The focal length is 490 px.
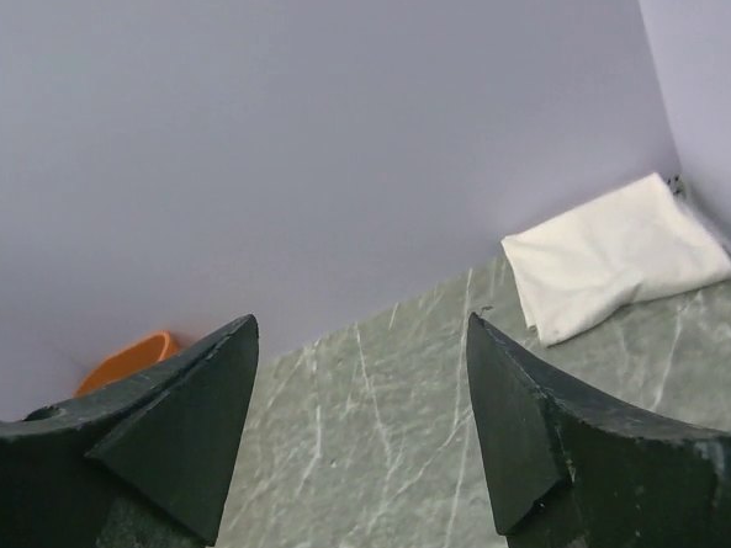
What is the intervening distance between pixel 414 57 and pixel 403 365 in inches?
18.05

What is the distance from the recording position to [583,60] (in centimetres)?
63.7

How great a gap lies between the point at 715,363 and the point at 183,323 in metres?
0.86

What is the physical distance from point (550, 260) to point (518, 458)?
0.68 meters

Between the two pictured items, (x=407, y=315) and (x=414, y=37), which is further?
(x=407, y=315)

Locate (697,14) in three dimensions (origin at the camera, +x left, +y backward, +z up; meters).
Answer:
(-0.333, -0.470, 0.261)

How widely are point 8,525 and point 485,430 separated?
0.319 ft

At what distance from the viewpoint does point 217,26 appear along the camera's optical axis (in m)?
0.62

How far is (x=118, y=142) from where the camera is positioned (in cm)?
72.5

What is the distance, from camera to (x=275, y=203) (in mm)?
784

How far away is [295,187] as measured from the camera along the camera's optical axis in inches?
30.12

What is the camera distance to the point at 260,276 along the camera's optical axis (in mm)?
879

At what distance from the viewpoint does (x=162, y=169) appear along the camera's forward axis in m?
0.75

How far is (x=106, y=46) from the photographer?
25.23 inches

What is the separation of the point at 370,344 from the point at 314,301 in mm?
137

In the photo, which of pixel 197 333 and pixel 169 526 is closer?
pixel 169 526

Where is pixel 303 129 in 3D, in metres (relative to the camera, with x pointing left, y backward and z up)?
(0.090, -0.705, 0.210)

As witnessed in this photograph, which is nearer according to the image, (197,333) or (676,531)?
(676,531)

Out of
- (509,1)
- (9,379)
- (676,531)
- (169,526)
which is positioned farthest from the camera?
(9,379)

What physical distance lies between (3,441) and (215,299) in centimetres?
90.2

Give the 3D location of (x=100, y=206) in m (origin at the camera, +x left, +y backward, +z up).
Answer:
(0.434, -0.797, 0.111)

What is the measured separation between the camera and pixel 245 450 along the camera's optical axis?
2.796ft

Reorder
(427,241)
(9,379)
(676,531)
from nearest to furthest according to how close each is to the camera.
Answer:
(676,531) → (427,241) → (9,379)
